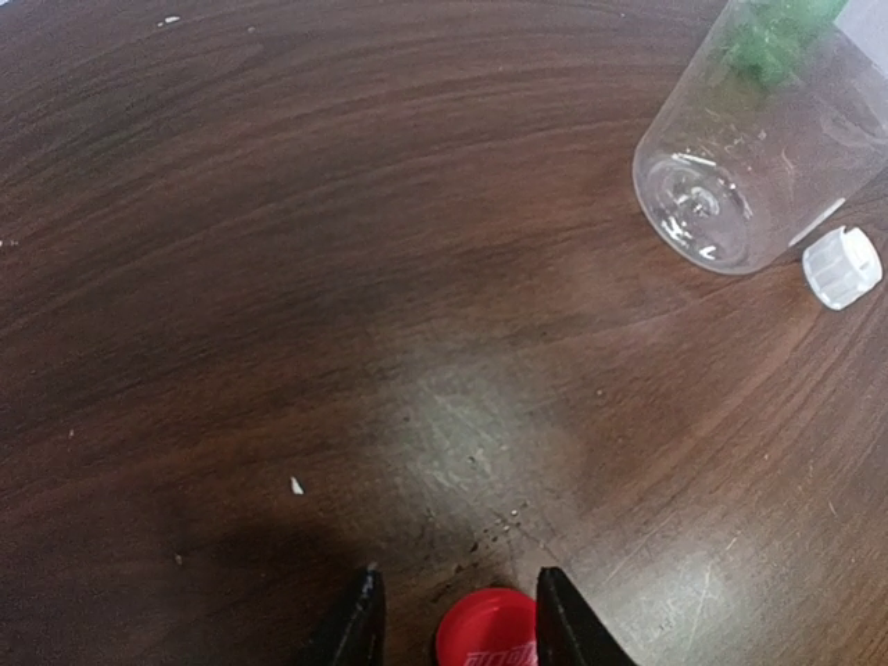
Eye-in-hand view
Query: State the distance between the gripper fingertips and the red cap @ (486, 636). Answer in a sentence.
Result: I estimate 15 mm.
